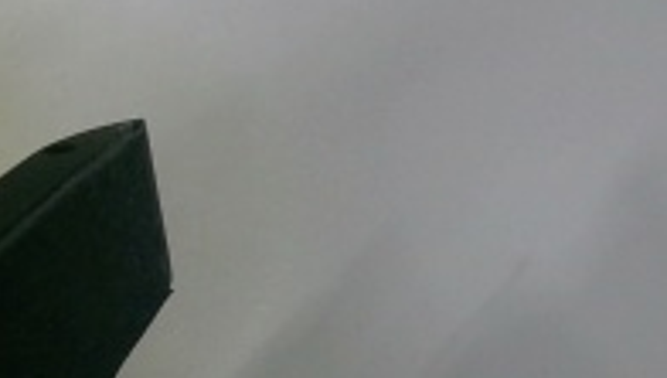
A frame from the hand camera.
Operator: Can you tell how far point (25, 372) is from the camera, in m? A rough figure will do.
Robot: 0.07
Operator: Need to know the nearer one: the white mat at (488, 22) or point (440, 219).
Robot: point (440, 219)
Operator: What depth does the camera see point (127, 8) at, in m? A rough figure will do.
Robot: 0.17
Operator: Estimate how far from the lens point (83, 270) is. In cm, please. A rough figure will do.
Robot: 8
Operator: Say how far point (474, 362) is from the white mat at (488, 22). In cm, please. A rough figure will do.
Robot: 8
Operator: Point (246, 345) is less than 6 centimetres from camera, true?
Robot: no
